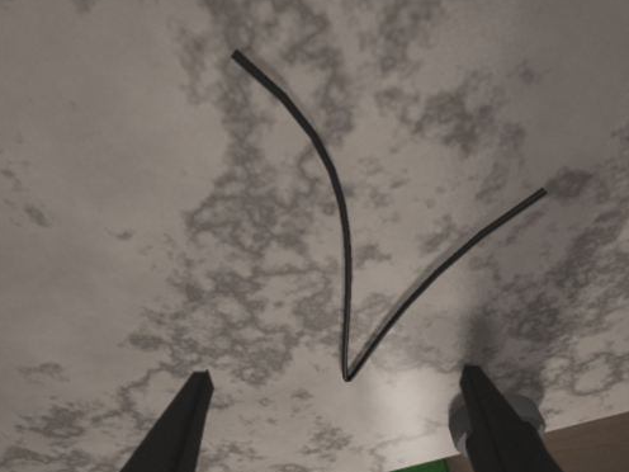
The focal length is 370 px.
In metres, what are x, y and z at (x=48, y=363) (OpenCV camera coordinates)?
(-0.208, 0.100, 0.306)

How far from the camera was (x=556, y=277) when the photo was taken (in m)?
0.260

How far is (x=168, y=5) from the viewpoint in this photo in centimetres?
16.5

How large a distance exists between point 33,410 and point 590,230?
1.544 feet

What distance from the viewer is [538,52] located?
0.174 m

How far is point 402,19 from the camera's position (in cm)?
16.7

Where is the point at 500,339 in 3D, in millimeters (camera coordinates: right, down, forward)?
(155, 86, 299)

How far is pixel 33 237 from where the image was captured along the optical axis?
0.237 metres

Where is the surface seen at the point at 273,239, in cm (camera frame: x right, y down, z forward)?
(-2.6, 0.2, 23.9)

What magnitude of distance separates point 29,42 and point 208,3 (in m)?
0.085

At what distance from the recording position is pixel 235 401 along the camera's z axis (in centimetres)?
34.2

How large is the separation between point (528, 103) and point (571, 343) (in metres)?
0.225

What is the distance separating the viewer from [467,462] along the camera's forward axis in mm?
2087

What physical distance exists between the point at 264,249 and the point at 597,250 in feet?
0.757

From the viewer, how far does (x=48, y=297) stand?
0.266m

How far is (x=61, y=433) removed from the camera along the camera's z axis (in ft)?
1.200

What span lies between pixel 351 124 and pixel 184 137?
0.294 ft
